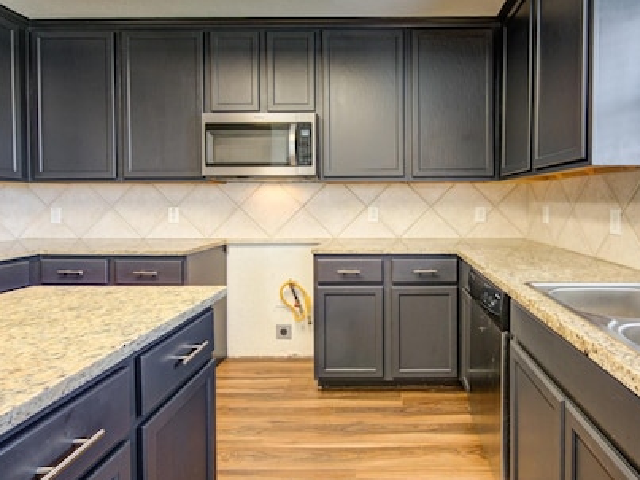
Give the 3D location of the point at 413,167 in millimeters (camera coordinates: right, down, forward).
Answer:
(641, -486, 2590)

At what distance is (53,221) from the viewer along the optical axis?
10.9 feet

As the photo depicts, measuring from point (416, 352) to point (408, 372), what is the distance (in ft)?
0.43

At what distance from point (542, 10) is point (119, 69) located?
8.52ft

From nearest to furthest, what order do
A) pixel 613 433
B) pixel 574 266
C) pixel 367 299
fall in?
pixel 613 433
pixel 574 266
pixel 367 299

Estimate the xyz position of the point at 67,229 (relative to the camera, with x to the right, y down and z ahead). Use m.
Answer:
(-1.81, -0.10, 3.31)

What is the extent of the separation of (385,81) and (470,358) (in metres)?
1.76

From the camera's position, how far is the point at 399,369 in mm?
2467

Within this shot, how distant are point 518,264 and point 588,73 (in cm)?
84

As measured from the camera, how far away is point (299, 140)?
101 inches

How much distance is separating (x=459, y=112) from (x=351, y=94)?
0.72 metres

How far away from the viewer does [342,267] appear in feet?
8.15

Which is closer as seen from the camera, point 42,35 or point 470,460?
point 470,460

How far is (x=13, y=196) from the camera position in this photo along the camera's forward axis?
10.6ft

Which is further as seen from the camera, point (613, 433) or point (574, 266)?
point (574, 266)

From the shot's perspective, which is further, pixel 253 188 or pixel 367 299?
pixel 253 188

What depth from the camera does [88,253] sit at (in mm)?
2700

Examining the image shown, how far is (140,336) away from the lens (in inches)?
40.1

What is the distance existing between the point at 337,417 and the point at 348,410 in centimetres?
9

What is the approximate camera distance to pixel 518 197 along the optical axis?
278cm

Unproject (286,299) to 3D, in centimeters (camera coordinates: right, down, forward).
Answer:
(-21, 42, 309)

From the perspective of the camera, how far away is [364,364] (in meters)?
2.50

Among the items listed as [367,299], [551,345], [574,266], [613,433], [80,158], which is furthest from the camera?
[80,158]
